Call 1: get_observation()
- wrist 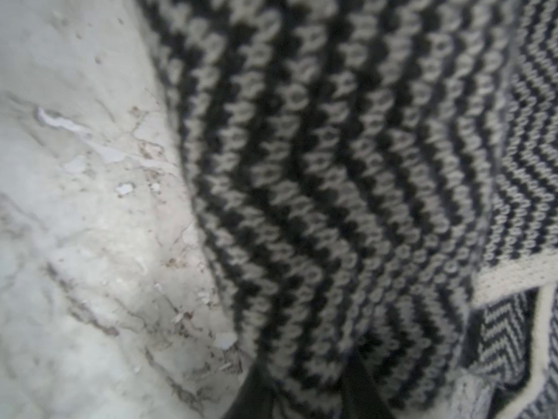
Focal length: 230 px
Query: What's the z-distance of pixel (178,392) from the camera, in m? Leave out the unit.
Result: 0.093
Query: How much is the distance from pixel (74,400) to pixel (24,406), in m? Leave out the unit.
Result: 0.012
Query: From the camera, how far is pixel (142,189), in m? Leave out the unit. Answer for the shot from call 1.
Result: 0.084
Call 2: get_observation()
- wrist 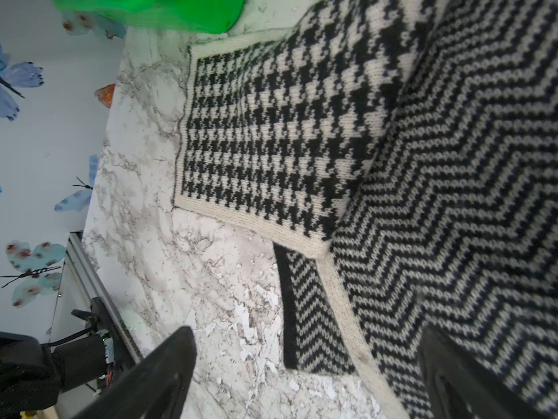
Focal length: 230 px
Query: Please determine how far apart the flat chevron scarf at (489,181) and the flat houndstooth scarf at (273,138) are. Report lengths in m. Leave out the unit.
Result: 0.157
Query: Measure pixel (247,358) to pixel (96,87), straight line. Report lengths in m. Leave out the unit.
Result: 0.585
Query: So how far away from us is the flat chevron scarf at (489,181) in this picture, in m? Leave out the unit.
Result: 0.119
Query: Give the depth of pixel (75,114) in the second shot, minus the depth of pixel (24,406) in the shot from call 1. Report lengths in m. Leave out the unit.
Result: 0.440
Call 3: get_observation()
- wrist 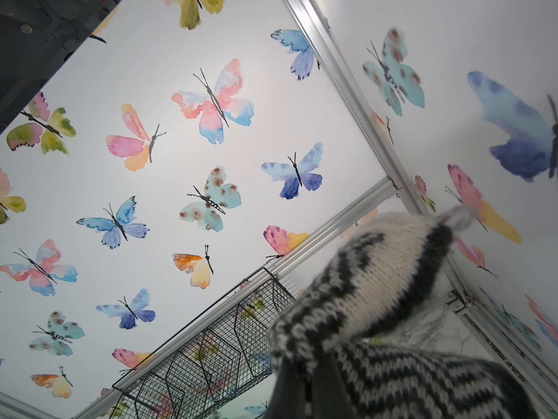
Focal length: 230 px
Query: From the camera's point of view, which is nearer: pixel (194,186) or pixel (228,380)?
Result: pixel (194,186)
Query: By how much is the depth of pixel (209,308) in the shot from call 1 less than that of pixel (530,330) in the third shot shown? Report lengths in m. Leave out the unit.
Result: 0.310
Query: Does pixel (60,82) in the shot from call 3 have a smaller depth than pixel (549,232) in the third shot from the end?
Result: nope
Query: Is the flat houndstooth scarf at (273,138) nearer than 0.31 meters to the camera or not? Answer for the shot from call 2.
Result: yep
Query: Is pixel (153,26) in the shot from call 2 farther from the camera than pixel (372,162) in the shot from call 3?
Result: nope
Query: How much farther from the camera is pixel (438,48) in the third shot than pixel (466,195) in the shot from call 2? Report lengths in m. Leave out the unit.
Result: 0.065
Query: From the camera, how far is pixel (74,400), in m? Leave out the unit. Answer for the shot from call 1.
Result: 0.084
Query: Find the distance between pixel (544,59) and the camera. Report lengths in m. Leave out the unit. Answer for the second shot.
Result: 0.103
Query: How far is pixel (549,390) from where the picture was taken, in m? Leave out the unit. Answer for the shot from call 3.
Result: 0.410
